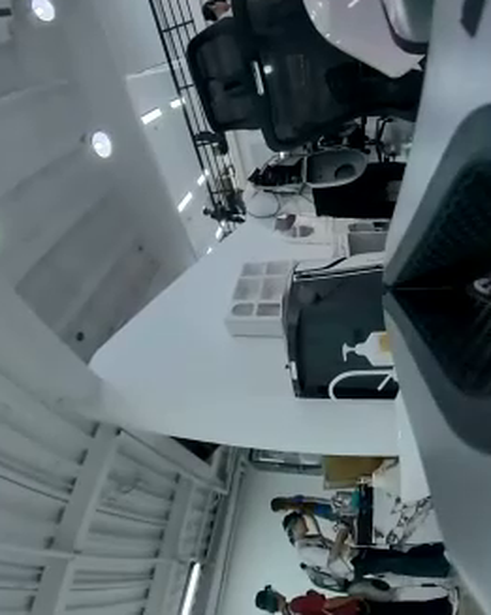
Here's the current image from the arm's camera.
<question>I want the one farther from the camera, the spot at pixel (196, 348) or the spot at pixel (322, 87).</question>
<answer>The spot at pixel (196, 348)</answer>
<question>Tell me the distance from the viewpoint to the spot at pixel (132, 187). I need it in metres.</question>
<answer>Roughly 6.48m</answer>
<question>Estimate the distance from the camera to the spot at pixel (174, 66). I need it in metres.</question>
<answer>Roughly 5.03m</answer>
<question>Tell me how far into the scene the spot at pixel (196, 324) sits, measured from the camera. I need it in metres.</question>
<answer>Roughly 3.40m</answer>
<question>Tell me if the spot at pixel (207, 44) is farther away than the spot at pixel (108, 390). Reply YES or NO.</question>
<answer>NO</answer>
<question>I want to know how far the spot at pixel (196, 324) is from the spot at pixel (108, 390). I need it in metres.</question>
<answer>Roughly 1.64m</answer>
